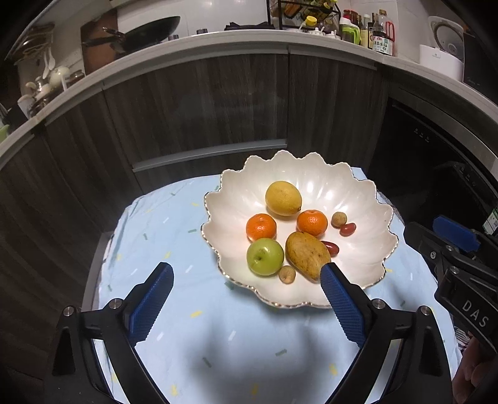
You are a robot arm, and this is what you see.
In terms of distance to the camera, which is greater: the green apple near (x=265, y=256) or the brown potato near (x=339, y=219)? The brown potato.
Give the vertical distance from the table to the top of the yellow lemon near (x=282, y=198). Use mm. 64 millimeters.
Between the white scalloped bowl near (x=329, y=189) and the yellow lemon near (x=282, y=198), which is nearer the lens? The yellow lemon.
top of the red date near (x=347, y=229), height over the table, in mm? 28 millimeters.
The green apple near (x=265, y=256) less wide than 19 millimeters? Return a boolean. False
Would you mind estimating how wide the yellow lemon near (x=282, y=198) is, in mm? 57 millimeters.
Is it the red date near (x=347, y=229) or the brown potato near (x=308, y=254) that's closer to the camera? The brown potato.
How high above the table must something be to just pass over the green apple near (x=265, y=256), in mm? 54 millimeters.
